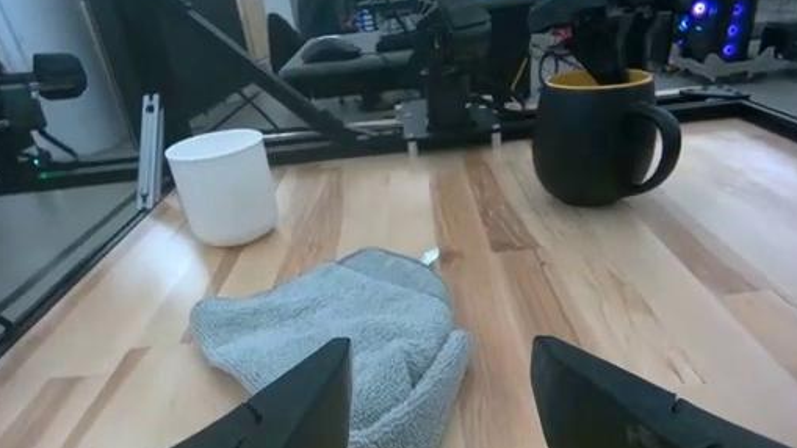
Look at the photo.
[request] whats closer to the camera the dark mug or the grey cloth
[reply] the grey cloth
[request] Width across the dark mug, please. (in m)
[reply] 0.121 m
